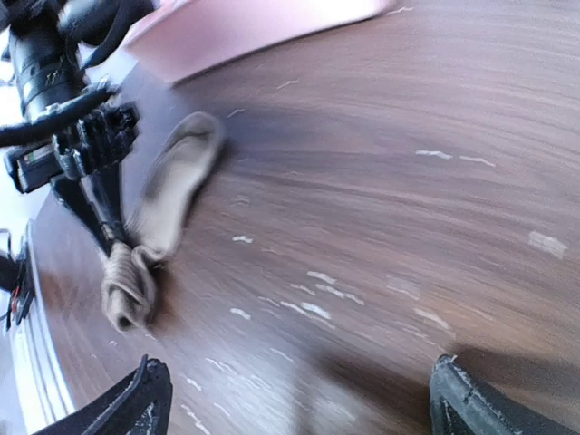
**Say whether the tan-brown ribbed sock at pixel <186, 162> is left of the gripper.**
Yes.

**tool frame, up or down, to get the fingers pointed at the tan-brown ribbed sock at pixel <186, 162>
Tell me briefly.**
Move up.

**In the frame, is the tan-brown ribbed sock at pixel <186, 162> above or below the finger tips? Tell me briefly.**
In the frame, the tan-brown ribbed sock at pixel <186, 162> is above the finger tips.

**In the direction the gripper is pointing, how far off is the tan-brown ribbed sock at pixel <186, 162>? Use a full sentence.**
The tan-brown ribbed sock at pixel <186, 162> lies ahead of the gripper tips, along the gripper axis, by 15.1 centimetres.

